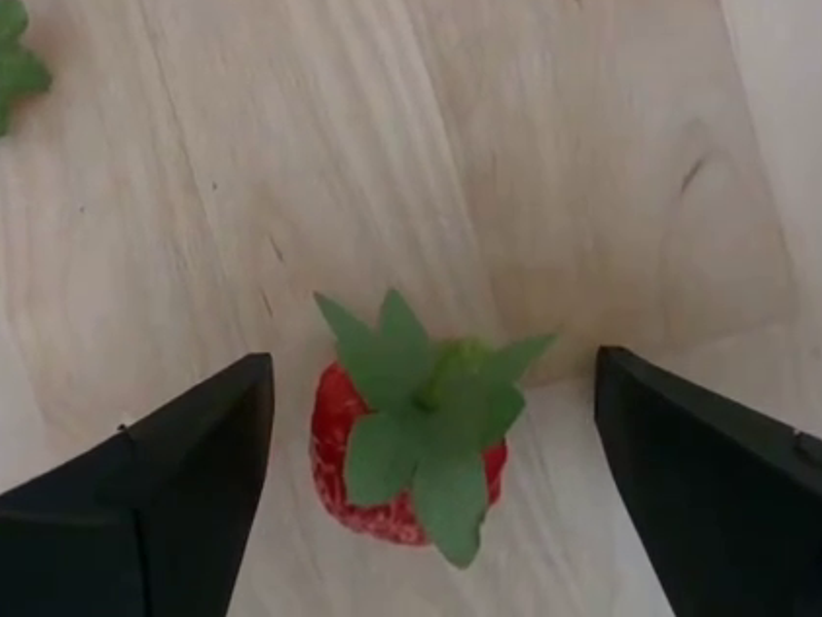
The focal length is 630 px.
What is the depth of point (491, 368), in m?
0.105
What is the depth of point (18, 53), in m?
0.113
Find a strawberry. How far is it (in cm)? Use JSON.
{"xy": [417, 409], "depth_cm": 9.7}
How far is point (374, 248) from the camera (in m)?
0.112
